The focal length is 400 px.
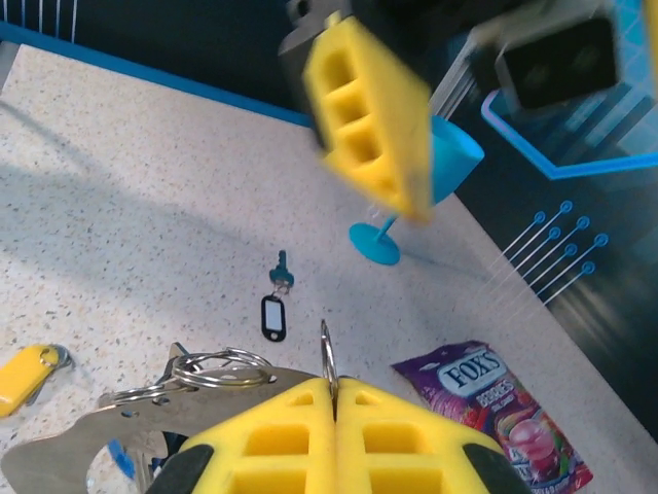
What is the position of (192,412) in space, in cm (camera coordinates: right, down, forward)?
(-4.4, 5.1, 12.8)

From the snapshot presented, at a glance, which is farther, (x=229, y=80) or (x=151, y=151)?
(x=229, y=80)

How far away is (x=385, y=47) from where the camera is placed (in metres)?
0.128

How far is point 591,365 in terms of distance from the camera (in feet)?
1.822

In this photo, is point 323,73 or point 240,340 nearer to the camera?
point 323,73

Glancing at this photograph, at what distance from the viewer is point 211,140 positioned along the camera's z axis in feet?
1.721

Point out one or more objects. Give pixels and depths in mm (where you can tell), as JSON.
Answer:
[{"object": "flat metal fob", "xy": [94, 437], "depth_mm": 138}, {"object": "thin metal keyring", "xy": [327, 354]}, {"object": "black-tagged key", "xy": [273, 314], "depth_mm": 357}]

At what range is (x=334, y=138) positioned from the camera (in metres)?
0.121

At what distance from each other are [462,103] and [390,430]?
0.860 m

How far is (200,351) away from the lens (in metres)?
0.304

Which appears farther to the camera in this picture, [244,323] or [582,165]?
[582,165]

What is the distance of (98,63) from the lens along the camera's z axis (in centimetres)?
56.3

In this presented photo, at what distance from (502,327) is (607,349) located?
16.4 cm

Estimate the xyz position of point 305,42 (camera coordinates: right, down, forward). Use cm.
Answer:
(-0.7, -6.1, 11.6)

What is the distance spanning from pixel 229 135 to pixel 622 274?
0.571 m

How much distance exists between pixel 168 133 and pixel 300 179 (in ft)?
0.581

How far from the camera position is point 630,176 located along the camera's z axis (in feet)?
1.804

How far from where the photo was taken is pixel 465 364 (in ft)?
1.277
